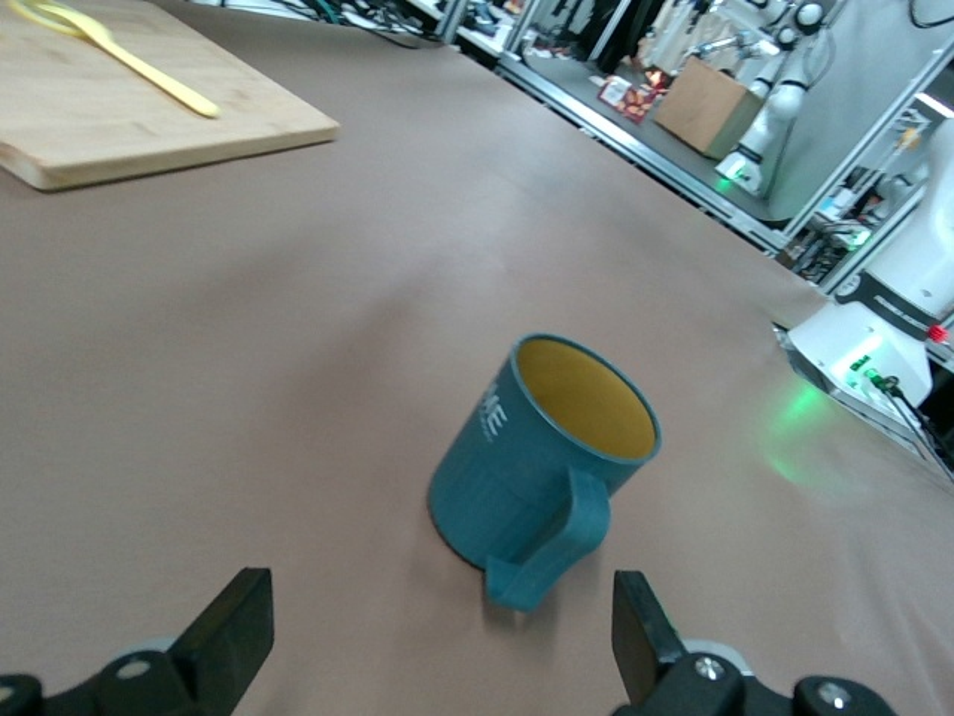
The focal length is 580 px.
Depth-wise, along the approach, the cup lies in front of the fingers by 2.9 inches.
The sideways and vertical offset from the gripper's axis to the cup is 1.4 inches right and 0.9 inches up.
